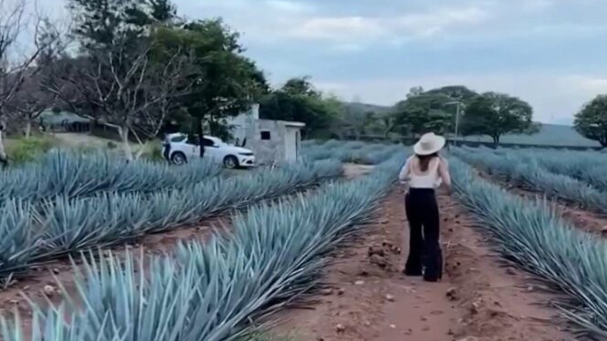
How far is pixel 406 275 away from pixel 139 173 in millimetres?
7088

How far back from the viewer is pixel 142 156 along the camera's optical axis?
71.2ft

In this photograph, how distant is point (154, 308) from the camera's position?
3.52 meters

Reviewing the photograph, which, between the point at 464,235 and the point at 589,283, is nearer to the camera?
the point at 589,283

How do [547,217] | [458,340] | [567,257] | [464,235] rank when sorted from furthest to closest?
[464,235], [547,217], [567,257], [458,340]

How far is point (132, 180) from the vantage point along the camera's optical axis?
42.5 ft

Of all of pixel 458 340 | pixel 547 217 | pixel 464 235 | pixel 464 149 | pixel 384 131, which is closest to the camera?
pixel 458 340

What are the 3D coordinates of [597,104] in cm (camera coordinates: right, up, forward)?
(2448, 553, 6343)

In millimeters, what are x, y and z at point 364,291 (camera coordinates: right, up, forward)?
(509, -1010, 6427)

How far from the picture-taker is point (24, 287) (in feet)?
20.5

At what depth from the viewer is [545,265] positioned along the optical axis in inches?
263

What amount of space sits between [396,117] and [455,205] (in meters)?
52.0

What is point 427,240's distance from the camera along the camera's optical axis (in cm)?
722

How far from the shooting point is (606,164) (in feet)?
72.0

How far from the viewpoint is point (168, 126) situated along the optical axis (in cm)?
3315

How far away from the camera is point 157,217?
32.5 ft

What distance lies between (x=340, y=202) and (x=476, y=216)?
292 cm

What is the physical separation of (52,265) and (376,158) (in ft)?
103

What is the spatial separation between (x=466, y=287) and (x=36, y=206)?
16.7ft

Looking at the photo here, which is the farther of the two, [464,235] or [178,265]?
[464,235]

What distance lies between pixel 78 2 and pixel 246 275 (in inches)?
1455

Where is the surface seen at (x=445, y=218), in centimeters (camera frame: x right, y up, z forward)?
(237, -80, 1280)

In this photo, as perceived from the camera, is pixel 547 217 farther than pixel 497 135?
No
